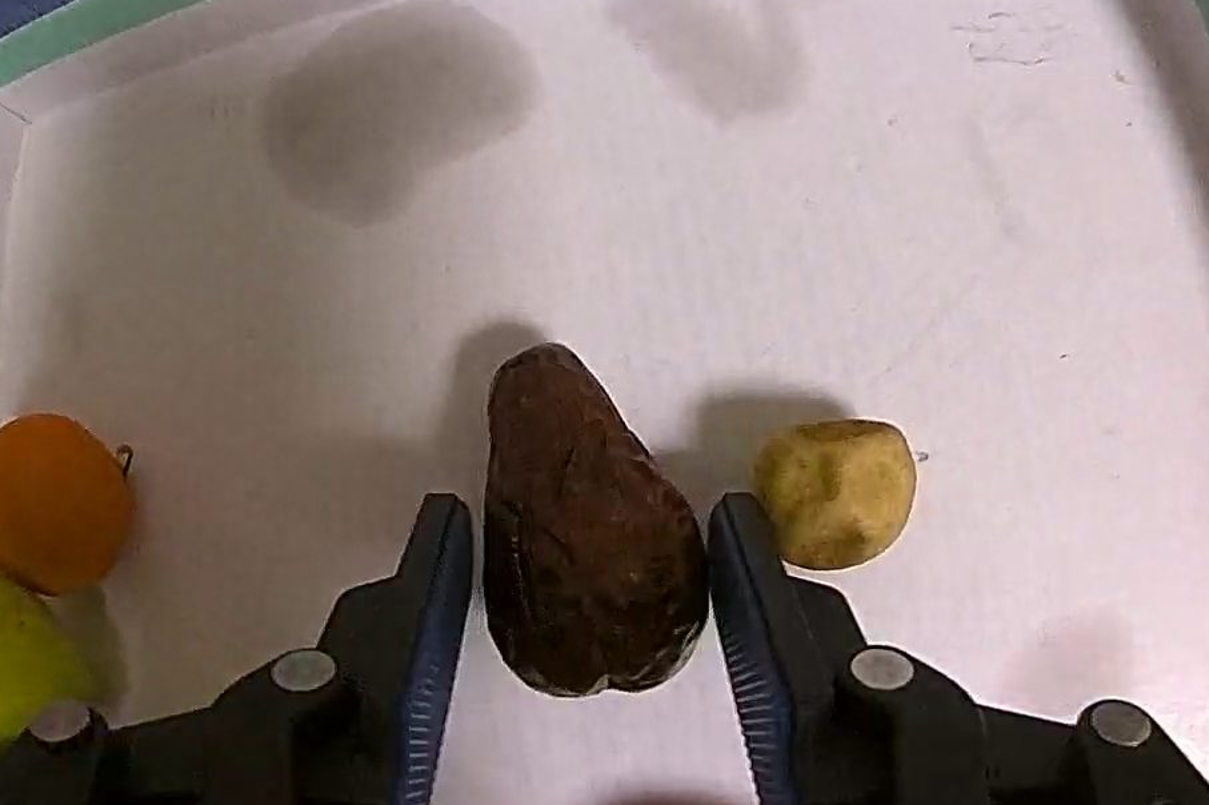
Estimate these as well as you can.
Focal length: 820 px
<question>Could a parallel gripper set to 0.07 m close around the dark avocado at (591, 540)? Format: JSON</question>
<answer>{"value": true}</answer>
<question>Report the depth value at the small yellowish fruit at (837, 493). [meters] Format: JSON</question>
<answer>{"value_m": 0.111}</answer>
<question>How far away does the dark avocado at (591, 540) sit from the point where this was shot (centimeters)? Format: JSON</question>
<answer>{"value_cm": 10.7}</answer>
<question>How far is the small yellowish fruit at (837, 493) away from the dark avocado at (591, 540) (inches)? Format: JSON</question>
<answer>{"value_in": 1.4}</answer>
